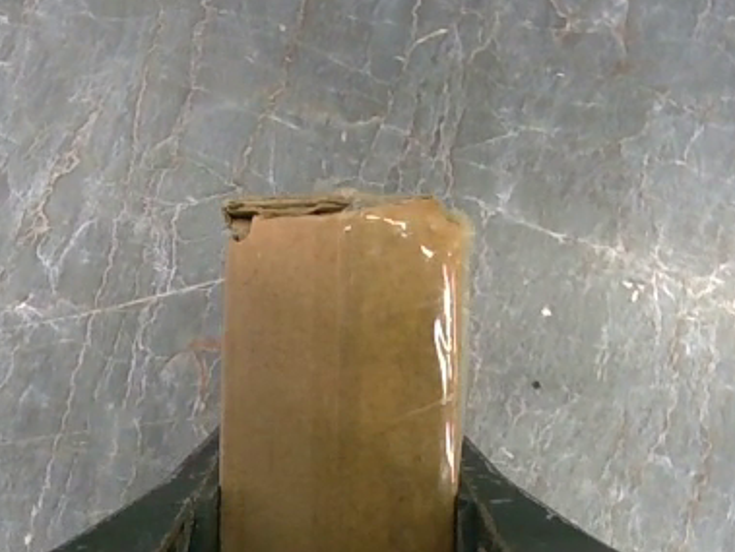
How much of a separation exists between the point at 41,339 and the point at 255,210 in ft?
0.573

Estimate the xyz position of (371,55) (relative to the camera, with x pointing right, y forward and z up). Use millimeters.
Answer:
(1, 245, 69)

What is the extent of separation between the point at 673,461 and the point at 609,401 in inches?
1.00

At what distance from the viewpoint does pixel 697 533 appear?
0.716 feet

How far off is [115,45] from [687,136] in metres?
0.184

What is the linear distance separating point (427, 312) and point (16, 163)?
0.674ft

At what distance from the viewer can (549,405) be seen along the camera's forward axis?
227mm

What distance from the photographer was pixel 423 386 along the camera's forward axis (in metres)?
0.100

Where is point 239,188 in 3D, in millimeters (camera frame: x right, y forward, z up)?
(-41, 246, 28)

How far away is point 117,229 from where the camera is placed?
25.0cm

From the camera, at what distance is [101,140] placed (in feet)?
0.833

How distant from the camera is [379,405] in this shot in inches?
3.92

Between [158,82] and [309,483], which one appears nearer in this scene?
[309,483]

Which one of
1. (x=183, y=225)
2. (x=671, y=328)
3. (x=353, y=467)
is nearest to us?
(x=353, y=467)

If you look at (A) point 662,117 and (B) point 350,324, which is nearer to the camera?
(B) point 350,324

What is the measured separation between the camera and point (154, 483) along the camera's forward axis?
0.240 metres

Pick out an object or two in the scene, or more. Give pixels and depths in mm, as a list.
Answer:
- express box (340,514): 99 mm

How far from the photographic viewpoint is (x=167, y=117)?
9.91 inches
